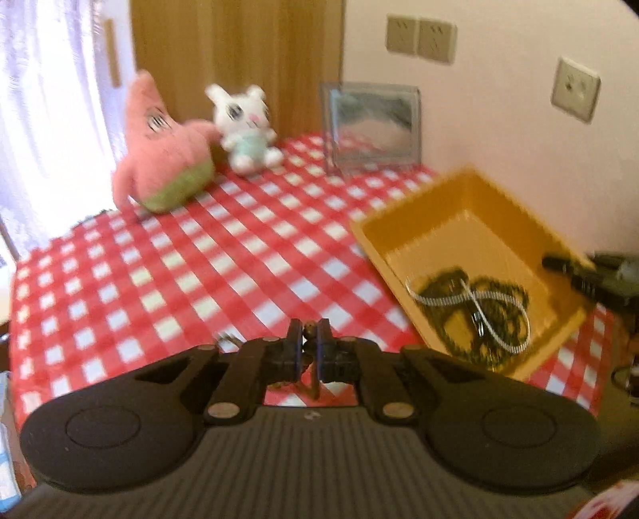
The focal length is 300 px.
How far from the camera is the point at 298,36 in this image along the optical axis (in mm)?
553

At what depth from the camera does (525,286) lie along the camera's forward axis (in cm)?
30.7

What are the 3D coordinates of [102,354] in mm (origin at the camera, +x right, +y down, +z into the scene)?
(-247, 120, 275)

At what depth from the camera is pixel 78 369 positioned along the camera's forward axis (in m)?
0.252

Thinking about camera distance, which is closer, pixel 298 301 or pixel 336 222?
pixel 298 301

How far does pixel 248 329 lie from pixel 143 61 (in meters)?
0.488

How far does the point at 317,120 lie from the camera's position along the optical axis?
29.00 inches

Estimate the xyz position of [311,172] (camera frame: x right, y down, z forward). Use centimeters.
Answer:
(0.2, -16.2, 58.6)

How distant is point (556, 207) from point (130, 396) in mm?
635

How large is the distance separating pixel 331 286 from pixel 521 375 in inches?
9.67

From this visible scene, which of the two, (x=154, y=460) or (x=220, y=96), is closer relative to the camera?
(x=154, y=460)

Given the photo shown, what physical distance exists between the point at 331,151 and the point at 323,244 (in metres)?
0.210

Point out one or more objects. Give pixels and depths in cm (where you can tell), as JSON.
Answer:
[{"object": "brown bead necklace", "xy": [310, 331]}, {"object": "yellow tray", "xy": [476, 207], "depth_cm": 39.2}]

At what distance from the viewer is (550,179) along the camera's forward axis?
1.333 feet

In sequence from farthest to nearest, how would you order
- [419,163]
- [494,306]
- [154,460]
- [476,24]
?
[419,163] > [476,24] > [494,306] > [154,460]

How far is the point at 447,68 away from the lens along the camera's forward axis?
18.73 inches

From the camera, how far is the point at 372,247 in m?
0.348

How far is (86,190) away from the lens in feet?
3.628
